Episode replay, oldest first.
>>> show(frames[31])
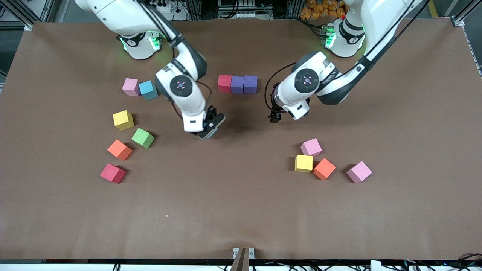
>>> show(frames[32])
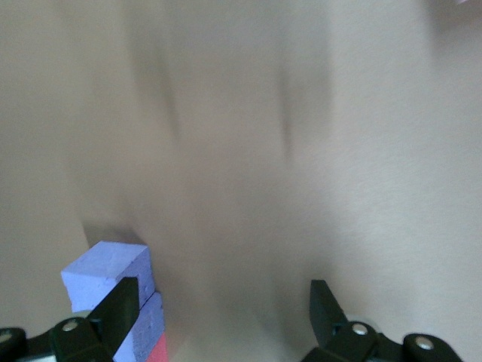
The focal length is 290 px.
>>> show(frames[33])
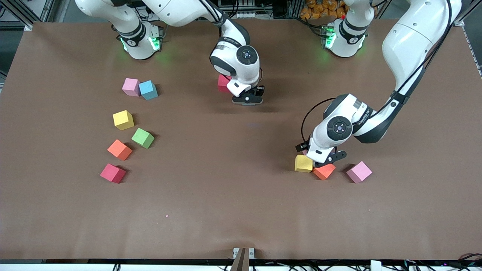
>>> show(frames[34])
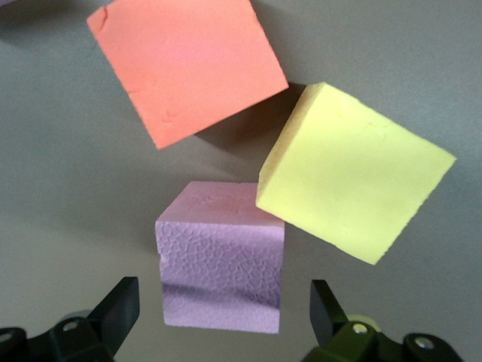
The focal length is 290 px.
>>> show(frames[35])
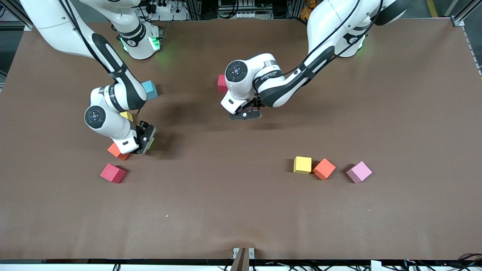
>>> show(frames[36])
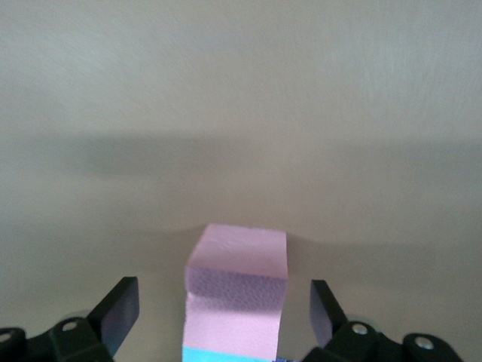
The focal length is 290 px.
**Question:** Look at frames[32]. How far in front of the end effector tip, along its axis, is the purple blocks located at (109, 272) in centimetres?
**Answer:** Approx. 11.4 cm.

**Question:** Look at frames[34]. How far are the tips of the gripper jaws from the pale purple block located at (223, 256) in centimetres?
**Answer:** Approx. 4.1 cm.

